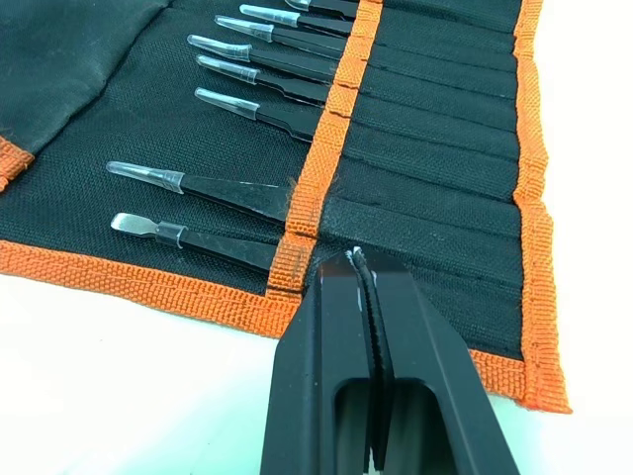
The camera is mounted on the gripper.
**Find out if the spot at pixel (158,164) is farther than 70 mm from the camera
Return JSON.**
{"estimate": true}

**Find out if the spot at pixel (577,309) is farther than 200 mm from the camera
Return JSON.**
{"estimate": false}

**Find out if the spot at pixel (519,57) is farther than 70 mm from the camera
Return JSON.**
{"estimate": true}

